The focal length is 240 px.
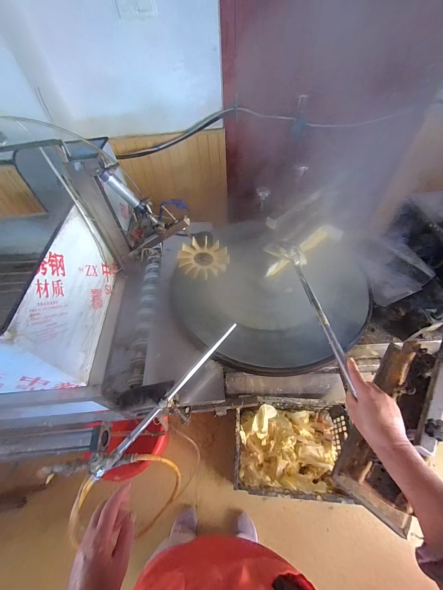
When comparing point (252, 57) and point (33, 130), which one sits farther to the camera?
point (252, 57)

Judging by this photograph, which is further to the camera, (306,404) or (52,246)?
(306,404)

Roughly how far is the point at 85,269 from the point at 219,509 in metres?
1.217

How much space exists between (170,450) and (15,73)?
1.924m

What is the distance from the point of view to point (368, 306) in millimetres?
786

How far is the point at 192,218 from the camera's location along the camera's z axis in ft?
5.952

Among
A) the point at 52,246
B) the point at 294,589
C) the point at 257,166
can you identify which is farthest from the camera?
the point at 257,166

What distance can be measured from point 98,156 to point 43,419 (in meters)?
0.823

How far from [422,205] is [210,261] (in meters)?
0.935

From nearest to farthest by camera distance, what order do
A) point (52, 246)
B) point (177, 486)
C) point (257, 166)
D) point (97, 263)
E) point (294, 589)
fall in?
point (294, 589)
point (52, 246)
point (97, 263)
point (177, 486)
point (257, 166)

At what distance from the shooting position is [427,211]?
0.970m

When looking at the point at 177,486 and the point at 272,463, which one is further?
the point at 272,463

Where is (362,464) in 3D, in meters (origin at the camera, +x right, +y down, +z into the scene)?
(0.296, 0.358, 0.500)

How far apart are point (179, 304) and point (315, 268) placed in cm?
50.7

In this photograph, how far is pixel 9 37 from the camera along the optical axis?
995 mm

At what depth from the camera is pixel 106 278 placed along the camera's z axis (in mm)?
734

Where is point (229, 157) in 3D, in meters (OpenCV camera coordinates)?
(0.054, -0.922, 1.590)

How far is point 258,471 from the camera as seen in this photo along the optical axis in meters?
1.044

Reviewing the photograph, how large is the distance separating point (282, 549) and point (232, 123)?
7.238 feet

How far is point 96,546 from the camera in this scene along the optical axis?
0.306 meters

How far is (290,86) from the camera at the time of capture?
4.311 feet

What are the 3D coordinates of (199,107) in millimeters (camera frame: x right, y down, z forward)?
(-131, -1132, 1428)

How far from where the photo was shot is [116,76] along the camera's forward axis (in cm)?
127.6
